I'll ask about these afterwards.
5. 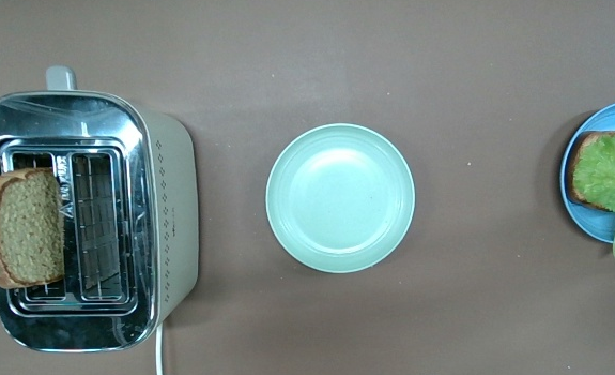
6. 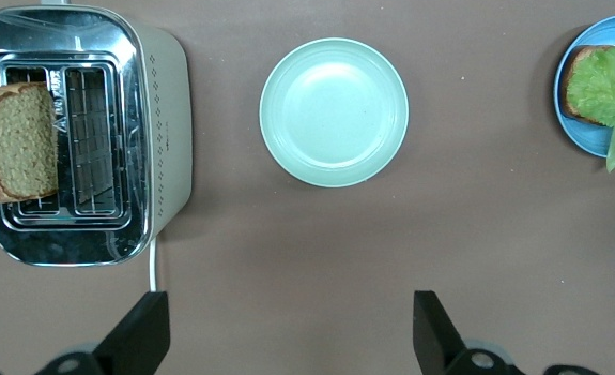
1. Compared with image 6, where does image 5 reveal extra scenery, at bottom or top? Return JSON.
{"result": "top"}
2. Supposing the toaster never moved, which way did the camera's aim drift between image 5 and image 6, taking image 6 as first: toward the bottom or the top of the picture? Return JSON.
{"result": "the top"}
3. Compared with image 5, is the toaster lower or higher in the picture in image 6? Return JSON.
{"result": "higher"}
